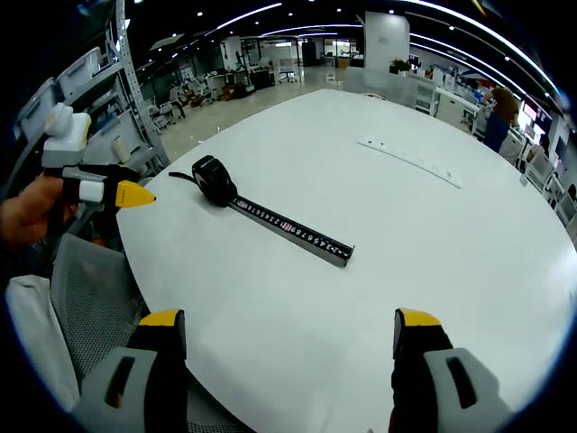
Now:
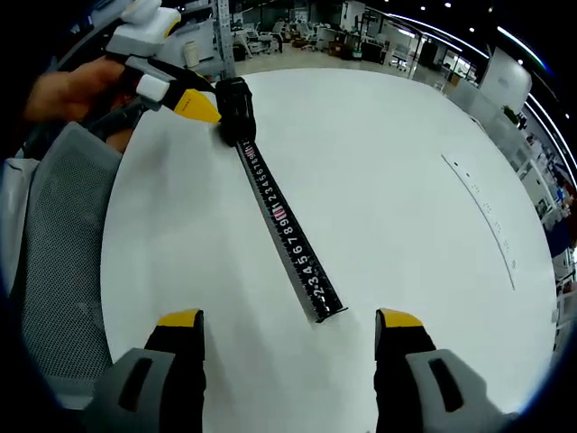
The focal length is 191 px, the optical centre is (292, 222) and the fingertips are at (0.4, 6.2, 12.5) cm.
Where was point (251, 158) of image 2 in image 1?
[245, 207]
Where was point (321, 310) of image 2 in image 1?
[344, 256]
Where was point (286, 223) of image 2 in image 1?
[294, 229]
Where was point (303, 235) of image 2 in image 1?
[308, 229]
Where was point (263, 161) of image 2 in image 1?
[256, 204]
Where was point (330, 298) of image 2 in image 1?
[343, 248]
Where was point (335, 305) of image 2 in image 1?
[348, 250]
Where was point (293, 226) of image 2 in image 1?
[300, 228]
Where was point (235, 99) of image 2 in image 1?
[216, 173]
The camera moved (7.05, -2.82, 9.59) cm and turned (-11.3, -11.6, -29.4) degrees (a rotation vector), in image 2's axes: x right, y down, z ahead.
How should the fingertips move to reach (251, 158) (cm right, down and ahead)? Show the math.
Match in image 1: (245, 207)
Lens distortion: small
Corrected for the turn = (245, 207) rotated by (11.3, 11.6, 29.4) degrees = (305, 158)
Disparity in x = 305 − 251 = 54 px
Pixels from centre = 305 − 292 = 13 px
Depth = (focal length × move right − pixels from centre × move ahead) / disparity = (191 × 7.05 − 13 × 9.59) / 54 = (1346.55 − 124.67) / 54 = 1221.88 / 54 = 22.6 cm
Right of the camera ≈ -5.2 cm
Down from the camera ≈ -8.0 cm
From the fingertips = (right, down, depth) − fingertips = (-5.2, -8.0, 22.6) − (0.4, 6.2, 12.5) = (-5.6, -14.2, 10.1) cm
Would the fingertips close on that exact spot? no
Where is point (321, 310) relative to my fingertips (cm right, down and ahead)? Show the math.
Match in image 1: (344, 256)
Lens distortion: too large to triangulate
Estimated depth ≈ 13.4 cm
Right of the camera ≈ 2.3 cm
Down from the camera ≈ 6.8 cm
From the fingertips = (right, down, depth) − fingertips = (2.3, 6.8, 13.4) − (0.4, 6.2, 12.5) = (1.9, 0.6, 0.9) cm
Would the fingertips close on that exact spot? maybe
